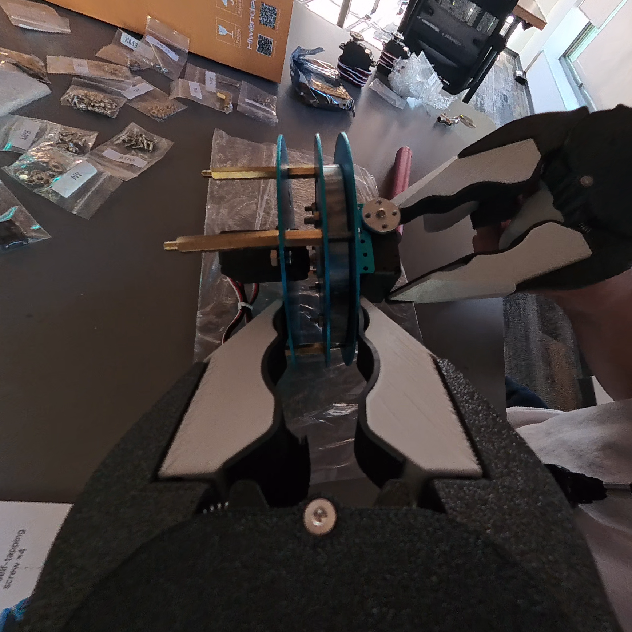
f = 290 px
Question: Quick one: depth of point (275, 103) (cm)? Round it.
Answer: 35 centimeters

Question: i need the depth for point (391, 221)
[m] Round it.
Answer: 0.15 meters

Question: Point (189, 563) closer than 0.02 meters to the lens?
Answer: no

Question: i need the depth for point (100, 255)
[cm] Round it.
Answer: 20 centimeters

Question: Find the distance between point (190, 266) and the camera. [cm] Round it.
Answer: 21 centimeters

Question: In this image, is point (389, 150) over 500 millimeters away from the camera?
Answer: no

